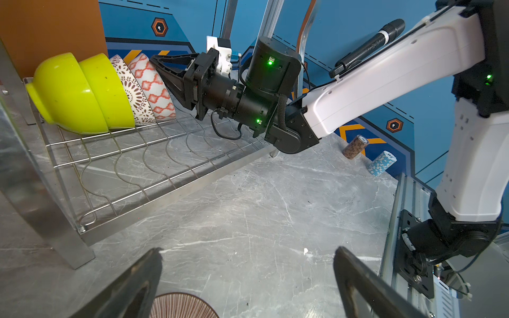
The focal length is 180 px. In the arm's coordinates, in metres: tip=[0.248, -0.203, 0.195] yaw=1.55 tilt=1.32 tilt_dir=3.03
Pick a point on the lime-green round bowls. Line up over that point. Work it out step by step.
Lime-green round bowls: at (62, 90)
Where the gripper would land: (208, 306)
Gap right in the image ~ -0.224 m
Gap up in the image ~ 0.181 m
Image right, in the arm's axes = (cos(yaw), sin(yaw)) = (cos(1.55), sin(1.55)) = (0.021, 1.000)
Image up, in the arm's axes = (-sin(yaw), cos(yaw)) = (-1.000, 0.021)
Move = gap right * image right + gap up * image up = -0.224 * (0.021, 1.000) + 0.181 * (-1.000, 0.021) = (-0.186, -0.220) m
New position = tip + move = (0.248, -0.203) + (-0.186, -0.220) = (0.062, -0.423) m
Length of the move = sqrt((-0.186)**2 + (-0.220)**2) = 0.288 m
Lined up before the move (within 0.02 m)? 0.288 >= 0.02, so no
